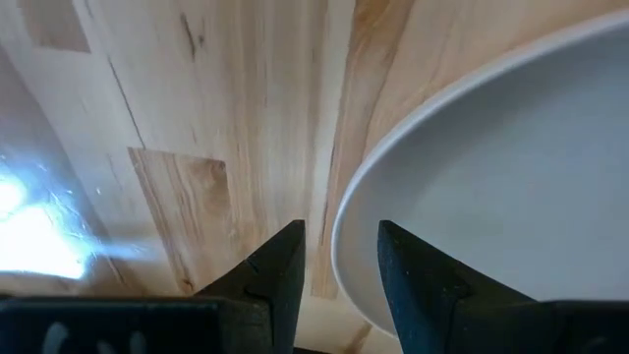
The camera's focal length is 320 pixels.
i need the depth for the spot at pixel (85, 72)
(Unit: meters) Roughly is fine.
0.12
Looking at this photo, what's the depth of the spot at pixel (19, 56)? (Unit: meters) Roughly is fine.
0.12
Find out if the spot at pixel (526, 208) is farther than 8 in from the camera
no
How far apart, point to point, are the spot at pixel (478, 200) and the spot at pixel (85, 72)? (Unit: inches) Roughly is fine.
6
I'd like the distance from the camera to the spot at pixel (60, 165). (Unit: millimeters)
151
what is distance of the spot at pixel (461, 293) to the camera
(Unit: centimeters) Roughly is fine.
6
